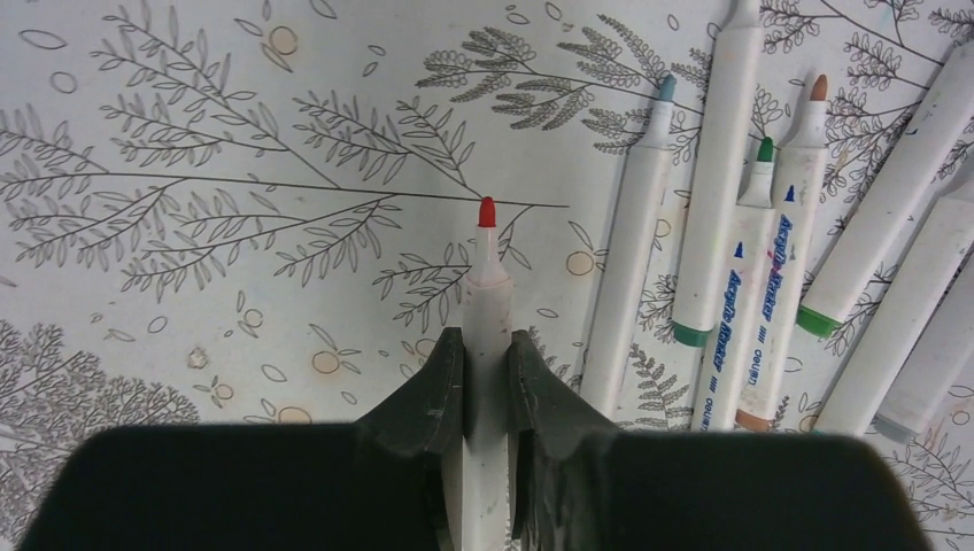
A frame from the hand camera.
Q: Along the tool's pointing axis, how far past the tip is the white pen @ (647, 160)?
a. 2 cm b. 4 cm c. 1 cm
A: b
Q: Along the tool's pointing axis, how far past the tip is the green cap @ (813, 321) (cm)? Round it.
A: 1 cm
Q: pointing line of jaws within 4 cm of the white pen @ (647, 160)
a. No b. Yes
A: a
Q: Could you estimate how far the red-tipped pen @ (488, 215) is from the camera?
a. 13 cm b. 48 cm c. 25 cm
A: a
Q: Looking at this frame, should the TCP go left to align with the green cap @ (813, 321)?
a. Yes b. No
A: b
